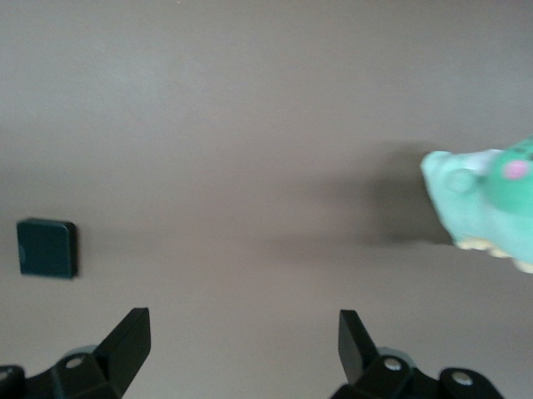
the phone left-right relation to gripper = left
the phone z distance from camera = 443 millimetres
